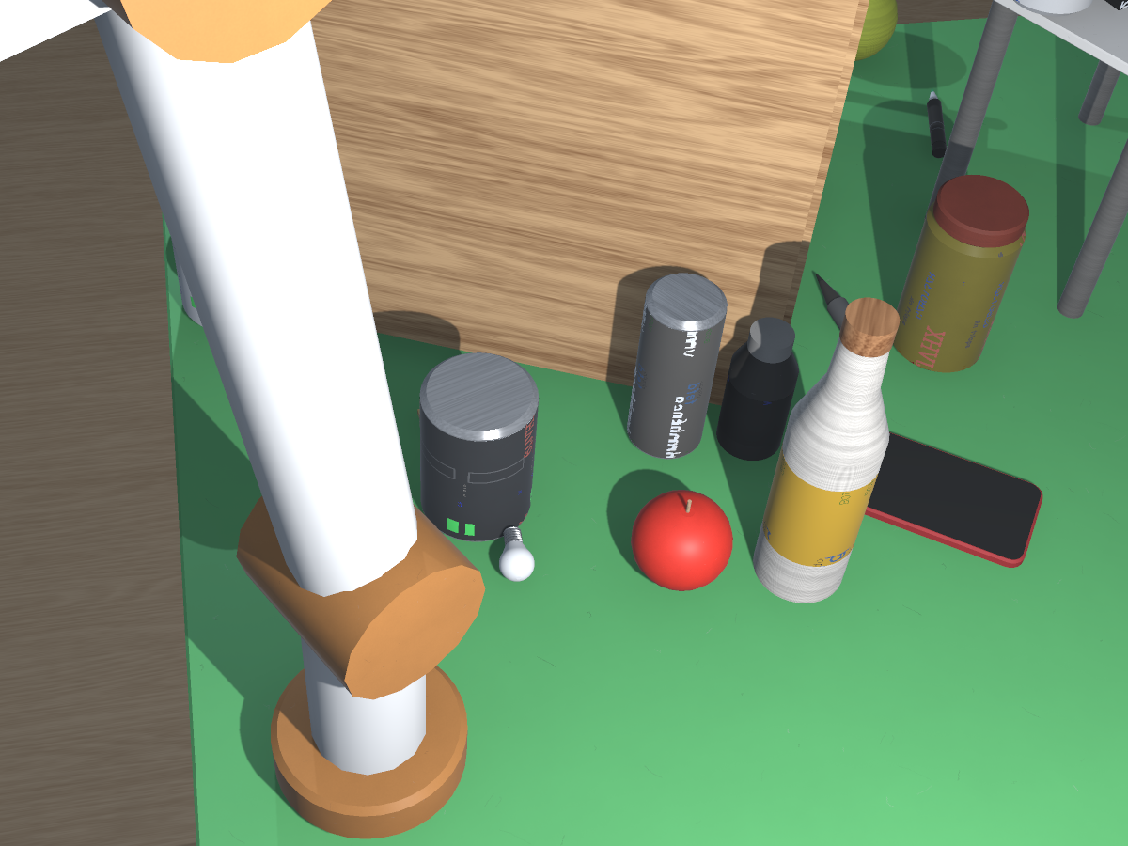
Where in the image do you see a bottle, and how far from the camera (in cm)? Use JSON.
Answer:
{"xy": [829, 462], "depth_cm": 89.7}

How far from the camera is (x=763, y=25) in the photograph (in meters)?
0.878

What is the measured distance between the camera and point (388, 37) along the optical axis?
943 mm

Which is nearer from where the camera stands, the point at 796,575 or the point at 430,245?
the point at 796,575

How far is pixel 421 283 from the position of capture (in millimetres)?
1090

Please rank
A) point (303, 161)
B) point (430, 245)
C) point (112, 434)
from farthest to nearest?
point (112, 434) > point (430, 245) > point (303, 161)

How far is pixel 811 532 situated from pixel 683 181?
0.234 meters

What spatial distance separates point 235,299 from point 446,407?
392 mm

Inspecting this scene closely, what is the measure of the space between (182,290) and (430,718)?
1.320 feet

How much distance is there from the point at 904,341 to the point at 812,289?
9.5cm

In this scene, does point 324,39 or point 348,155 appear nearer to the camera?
point 324,39

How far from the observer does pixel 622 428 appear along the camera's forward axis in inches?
42.95

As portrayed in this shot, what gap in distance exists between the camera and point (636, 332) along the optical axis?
107.7 cm

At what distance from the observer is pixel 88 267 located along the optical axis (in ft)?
8.094

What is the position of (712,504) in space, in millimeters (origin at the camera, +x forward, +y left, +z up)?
(979, -94, -52)

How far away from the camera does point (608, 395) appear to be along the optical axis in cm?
111.1

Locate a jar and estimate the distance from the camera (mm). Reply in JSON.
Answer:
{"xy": [960, 272], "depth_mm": 1068}

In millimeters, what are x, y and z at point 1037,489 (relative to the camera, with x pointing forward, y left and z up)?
(1067, -328, -46)

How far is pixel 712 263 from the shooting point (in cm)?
101.6
